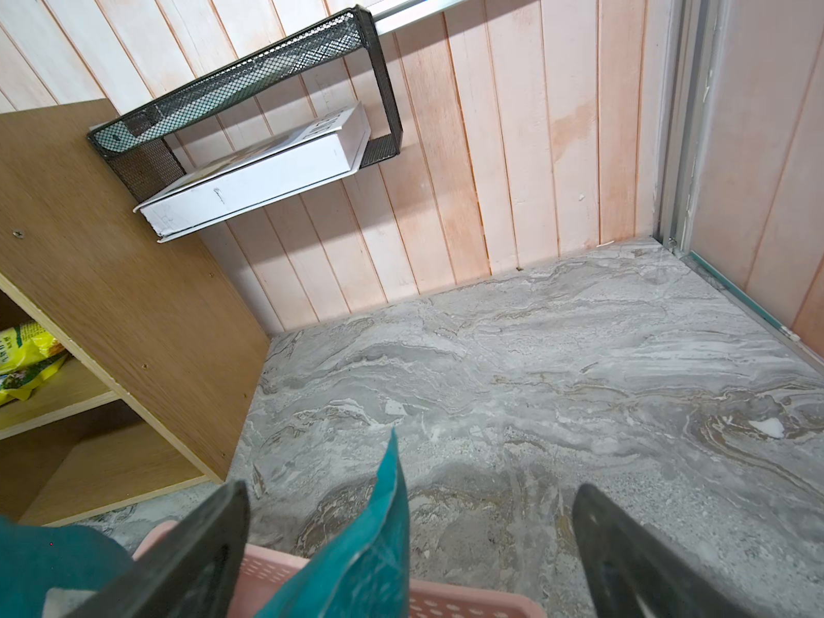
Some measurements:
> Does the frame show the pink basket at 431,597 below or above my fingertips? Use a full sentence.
In the frame, the pink basket at 431,597 is below the fingertips.
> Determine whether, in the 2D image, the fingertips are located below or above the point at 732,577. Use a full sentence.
In the 2D image, the fingertips are above the point at 732,577.
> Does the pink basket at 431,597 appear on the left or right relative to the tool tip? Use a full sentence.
To center on the pink basket at 431,597, the arm must translate right.
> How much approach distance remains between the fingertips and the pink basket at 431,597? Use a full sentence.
Looking down the gripper's axis, the fingertips are behind the pink basket at 431,597 by 5.7 cm.
